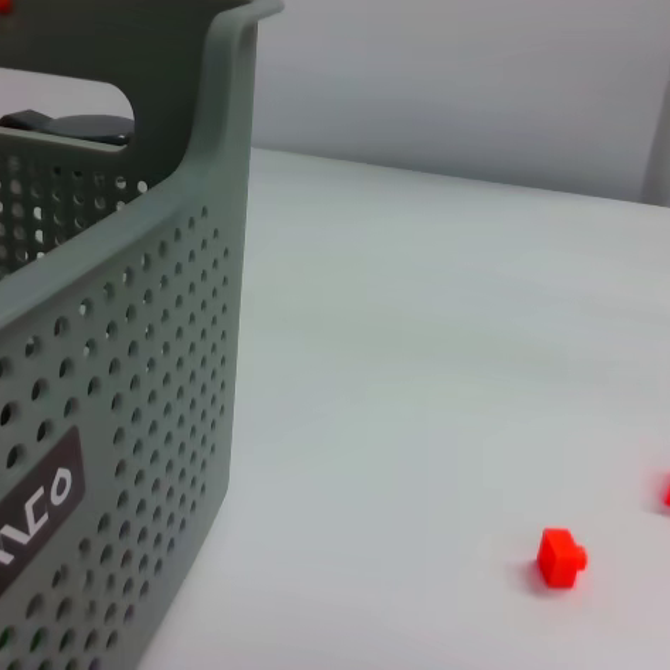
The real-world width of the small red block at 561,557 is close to 0.018 meters.
